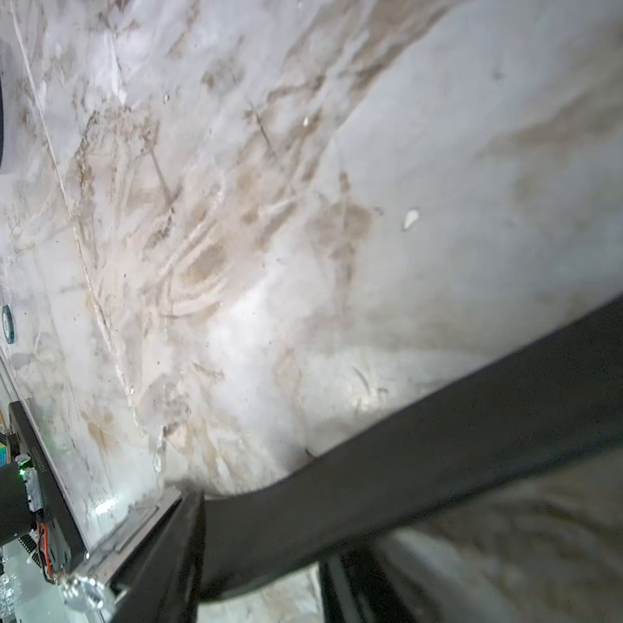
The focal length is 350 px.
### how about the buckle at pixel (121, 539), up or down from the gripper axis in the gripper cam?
Down from the camera's view.

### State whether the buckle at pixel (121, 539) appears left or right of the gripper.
I'm going with left.

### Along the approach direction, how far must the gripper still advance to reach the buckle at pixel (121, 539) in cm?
1.7 centimeters or so.

